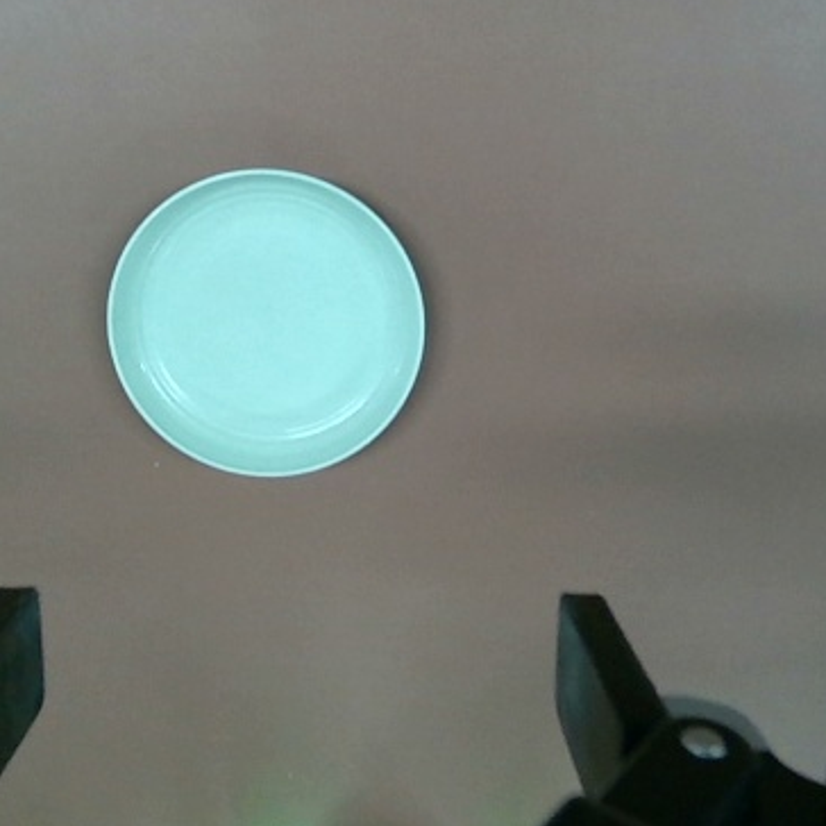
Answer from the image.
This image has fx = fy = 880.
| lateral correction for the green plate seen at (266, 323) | 50mm to the left. |
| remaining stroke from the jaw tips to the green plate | 410mm. |
